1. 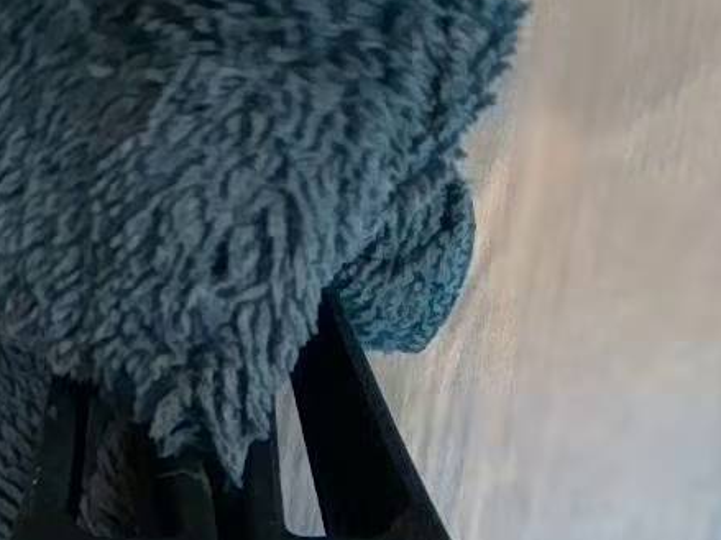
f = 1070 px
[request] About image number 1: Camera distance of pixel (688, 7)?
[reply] 11.9 inches
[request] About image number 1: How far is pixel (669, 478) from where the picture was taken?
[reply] 15.8 inches
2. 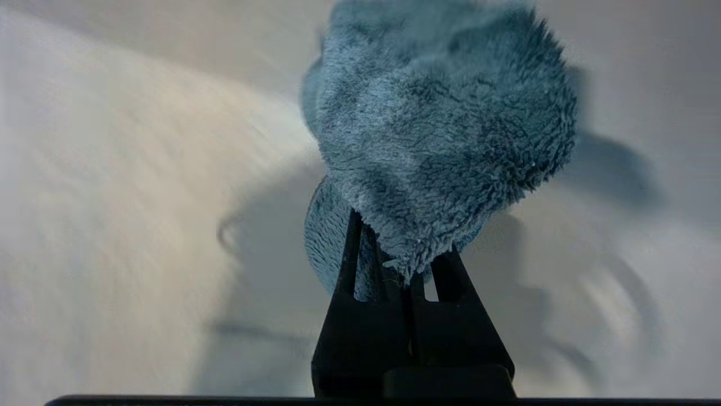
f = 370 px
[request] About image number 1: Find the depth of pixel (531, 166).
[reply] 11.9 inches
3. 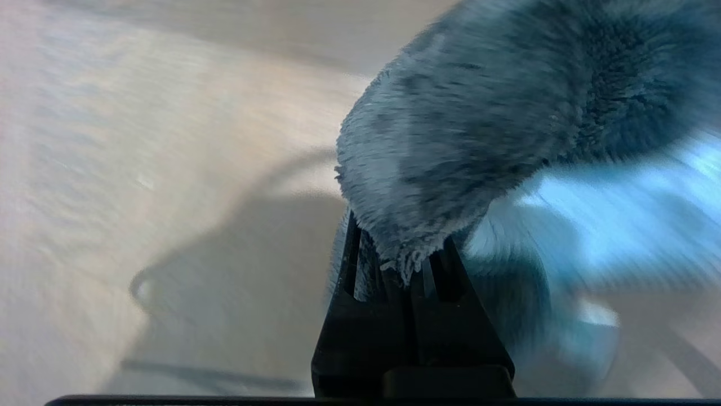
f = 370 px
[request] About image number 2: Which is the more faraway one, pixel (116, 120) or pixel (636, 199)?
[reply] pixel (116, 120)
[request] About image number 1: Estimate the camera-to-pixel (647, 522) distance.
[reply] 16.0 inches
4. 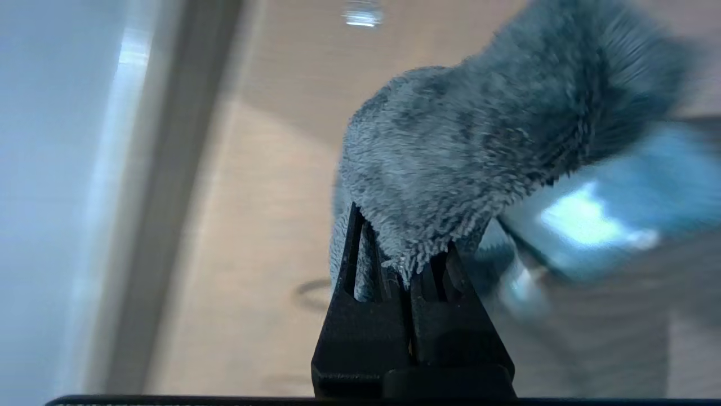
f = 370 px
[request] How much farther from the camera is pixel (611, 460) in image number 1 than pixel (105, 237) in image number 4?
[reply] 2.7 inches
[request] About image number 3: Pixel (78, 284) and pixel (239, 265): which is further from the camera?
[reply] pixel (78, 284)
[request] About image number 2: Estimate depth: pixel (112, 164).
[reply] 11.4 inches
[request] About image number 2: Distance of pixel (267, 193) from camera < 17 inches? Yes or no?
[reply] yes
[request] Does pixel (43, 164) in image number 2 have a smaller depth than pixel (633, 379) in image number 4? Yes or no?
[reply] no
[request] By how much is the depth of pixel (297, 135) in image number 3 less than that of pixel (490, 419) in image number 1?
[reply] 6.6 inches
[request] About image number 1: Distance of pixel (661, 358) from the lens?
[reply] 14.5 inches
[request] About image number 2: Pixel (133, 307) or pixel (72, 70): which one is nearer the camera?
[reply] pixel (72, 70)
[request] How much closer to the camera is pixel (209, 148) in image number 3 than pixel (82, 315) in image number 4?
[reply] 5.5 inches
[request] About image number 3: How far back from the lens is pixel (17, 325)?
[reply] 9.9 inches
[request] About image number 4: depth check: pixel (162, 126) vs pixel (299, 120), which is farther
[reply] pixel (162, 126)
